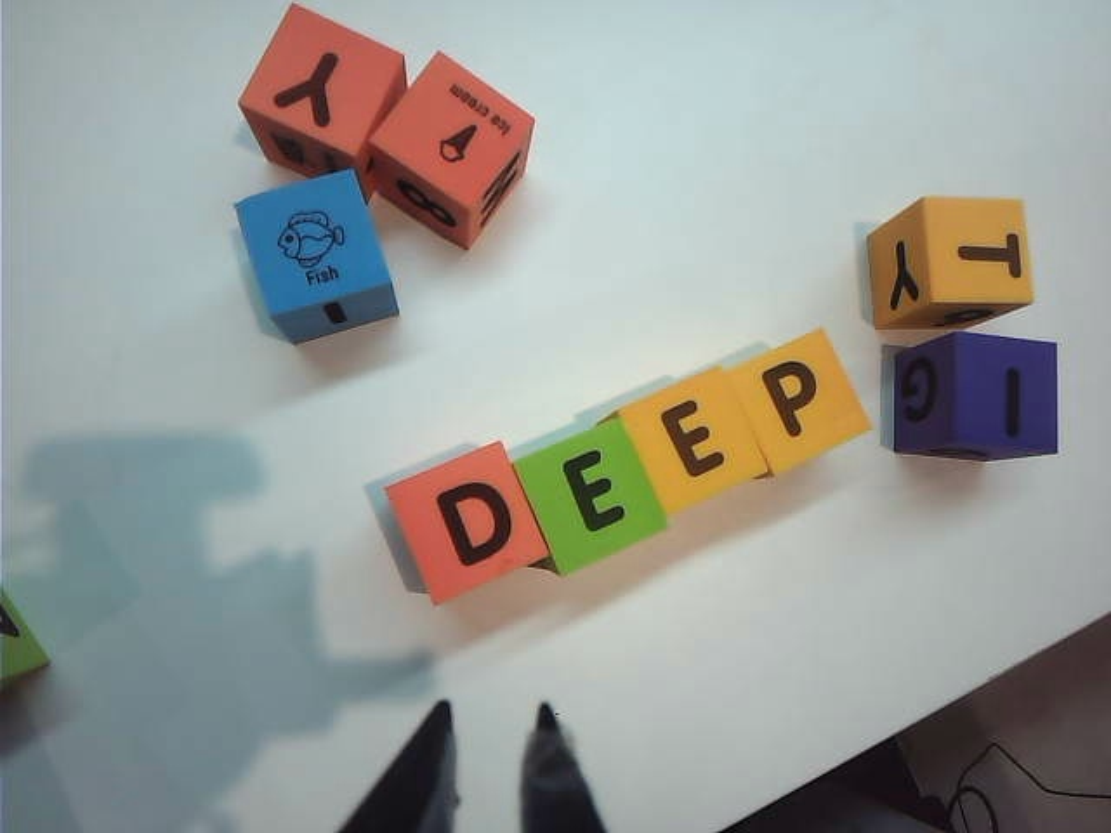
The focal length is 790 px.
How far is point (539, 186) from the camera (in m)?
0.388
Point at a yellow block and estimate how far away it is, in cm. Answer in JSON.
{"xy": [804, 408], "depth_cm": 34.0}
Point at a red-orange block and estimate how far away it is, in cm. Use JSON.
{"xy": [464, 512], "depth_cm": 31.3}
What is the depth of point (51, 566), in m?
0.335
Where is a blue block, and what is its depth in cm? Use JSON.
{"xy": [309, 235], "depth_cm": 31.8}
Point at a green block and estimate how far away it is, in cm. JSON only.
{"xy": [587, 486], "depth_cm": 32.2}
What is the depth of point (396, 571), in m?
0.355
